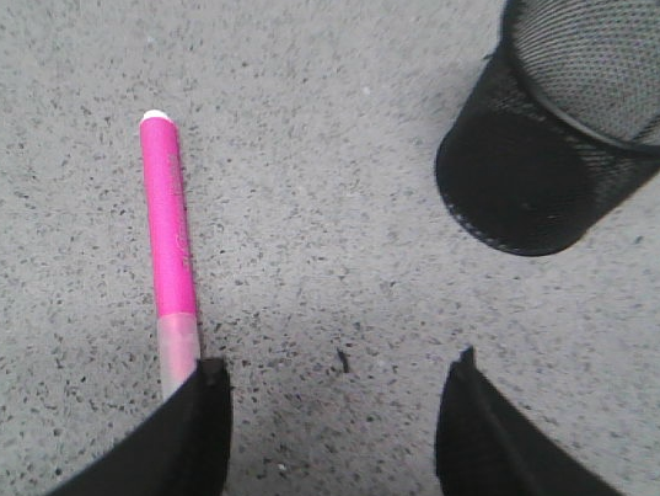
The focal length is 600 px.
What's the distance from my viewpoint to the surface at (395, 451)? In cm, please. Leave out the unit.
24.4
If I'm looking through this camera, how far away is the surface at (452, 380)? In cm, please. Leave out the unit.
10.8
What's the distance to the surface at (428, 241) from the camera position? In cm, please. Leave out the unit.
28.2
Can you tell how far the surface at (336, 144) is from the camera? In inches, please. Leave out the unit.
11.6
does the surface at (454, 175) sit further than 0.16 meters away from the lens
Yep
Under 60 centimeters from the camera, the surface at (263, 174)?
Yep
